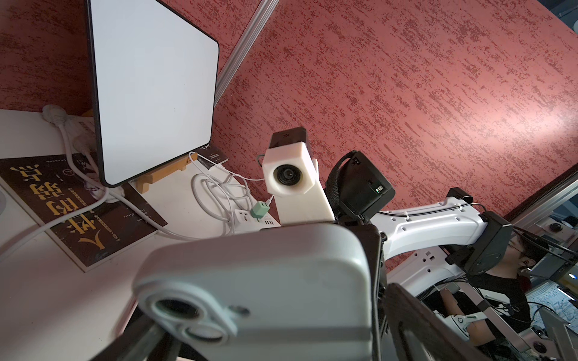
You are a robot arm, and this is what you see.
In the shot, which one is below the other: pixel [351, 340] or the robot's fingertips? Pixel [351, 340] appears below the robot's fingertips in the shot.
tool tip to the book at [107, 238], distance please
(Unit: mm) The separation between the fingertips and the book at [107, 238] measures 368 millimetres.
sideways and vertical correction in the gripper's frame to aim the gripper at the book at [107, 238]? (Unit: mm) To center the book at [107, 238] on the tool axis, the gripper moves 286 millimetres left and 137 millimetres down.
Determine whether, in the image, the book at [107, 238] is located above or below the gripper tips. The book at [107, 238] appears above the gripper tips in the image.
